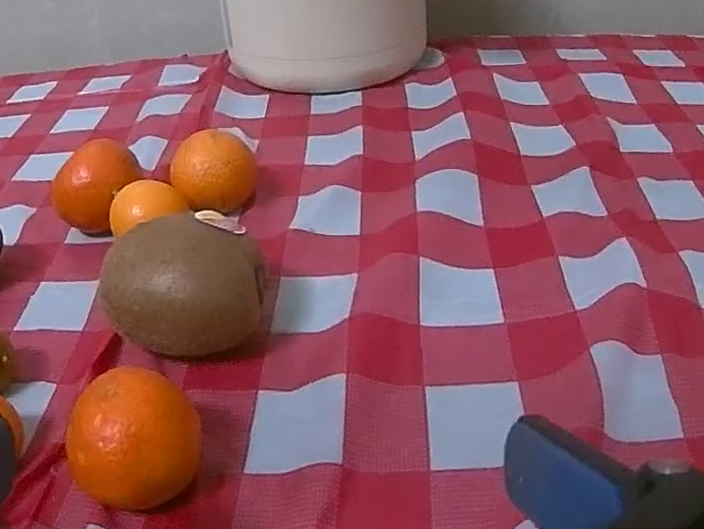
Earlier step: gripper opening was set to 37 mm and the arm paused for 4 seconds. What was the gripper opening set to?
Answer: The gripper opening was set to 37 mm.
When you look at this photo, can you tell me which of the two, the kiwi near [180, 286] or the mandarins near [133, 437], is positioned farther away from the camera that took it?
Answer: The kiwi.
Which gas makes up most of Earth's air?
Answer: Nitrogen
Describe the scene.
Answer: Several orange fruits and a brown kiwi sit on the left side of a red and white checked tablecloth. A pale, rounded container stands at the back near a grey wall. Parts of a dark gripper show at the lower edges.
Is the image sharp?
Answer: Slightly soft and grainy
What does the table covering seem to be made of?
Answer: It seems to be made of woven fabric.
